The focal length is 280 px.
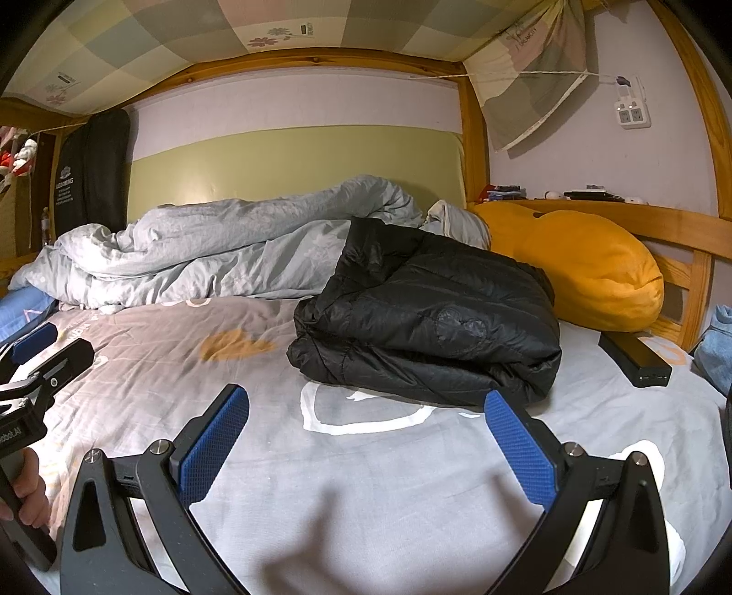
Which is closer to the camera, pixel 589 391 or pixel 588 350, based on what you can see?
pixel 589 391

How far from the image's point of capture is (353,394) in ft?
0.919

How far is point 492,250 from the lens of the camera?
679 mm

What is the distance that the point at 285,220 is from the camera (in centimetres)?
69.7

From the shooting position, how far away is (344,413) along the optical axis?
9.81 inches

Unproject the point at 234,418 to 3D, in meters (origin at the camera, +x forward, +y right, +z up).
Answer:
(0.090, -0.048, -0.042)

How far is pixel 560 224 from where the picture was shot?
41.6cm

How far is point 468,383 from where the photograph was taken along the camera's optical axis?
22.5 centimetres

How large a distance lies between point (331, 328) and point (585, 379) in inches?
11.63

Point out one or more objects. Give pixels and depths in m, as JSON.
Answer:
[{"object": "grey duvet", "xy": [229, 247], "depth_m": 0.652}, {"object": "orange pillow", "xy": [590, 270], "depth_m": 0.342}, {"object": "bedsheet", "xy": [366, 494], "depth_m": 0.159}]

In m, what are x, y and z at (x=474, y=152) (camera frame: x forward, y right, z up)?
(1.019, 0.475, 0.660)

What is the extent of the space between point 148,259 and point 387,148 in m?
0.939

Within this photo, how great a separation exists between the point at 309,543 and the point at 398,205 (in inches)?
37.62

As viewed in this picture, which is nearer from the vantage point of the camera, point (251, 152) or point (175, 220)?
point (175, 220)

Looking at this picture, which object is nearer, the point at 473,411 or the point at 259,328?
the point at 473,411

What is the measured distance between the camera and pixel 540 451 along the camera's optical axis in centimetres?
6.4

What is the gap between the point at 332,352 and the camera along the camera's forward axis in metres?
0.286

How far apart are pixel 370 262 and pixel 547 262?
336 millimetres
